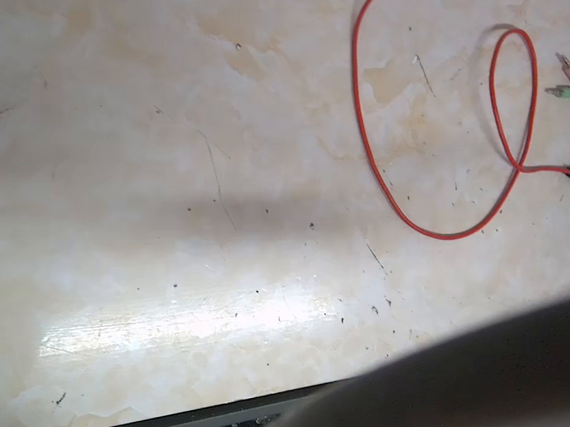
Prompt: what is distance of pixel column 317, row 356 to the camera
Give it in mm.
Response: 314 mm

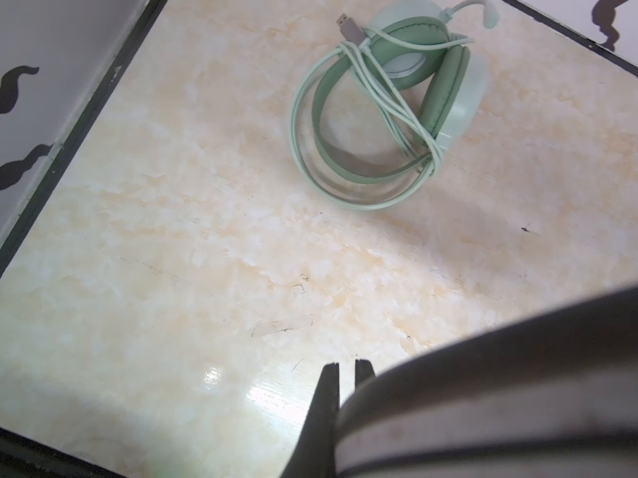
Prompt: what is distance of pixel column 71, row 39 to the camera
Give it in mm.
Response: 336 mm

